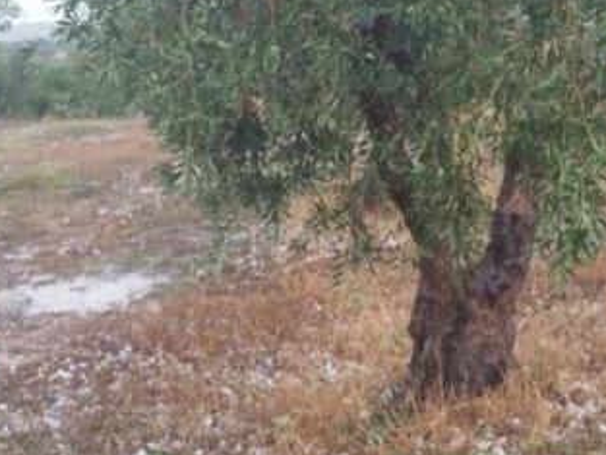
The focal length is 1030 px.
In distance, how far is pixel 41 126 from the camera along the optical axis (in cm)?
3791

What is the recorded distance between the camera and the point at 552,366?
7.94 meters

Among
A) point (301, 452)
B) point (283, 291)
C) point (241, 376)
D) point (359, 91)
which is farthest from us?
point (283, 291)

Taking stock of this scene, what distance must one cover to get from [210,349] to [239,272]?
3.41 meters

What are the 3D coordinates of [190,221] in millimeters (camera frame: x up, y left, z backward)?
(101, 1882, -17956)

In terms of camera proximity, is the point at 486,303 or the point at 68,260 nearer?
the point at 486,303

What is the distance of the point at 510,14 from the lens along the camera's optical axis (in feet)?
15.9

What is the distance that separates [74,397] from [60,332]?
2.53m

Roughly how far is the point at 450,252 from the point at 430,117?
1.30 m

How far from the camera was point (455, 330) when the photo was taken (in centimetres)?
747

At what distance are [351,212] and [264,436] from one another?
2.50m

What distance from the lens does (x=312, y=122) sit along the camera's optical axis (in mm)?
5511

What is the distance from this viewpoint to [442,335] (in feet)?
24.7

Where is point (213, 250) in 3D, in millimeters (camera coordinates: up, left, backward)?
(-142, 536, -6452)

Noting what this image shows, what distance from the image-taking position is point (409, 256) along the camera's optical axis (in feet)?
20.6

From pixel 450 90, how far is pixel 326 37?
656 millimetres

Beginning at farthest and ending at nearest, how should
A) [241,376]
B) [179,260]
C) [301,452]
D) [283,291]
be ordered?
[179,260]
[283,291]
[241,376]
[301,452]

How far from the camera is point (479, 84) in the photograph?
476cm

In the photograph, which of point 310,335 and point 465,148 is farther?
point 310,335

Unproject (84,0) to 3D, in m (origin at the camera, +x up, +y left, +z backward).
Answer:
(1.07, 1.02, -5.03)

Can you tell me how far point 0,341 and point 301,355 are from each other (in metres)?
3.76

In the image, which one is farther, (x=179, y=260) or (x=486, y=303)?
(x=179, y=260)

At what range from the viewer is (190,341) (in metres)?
10.1
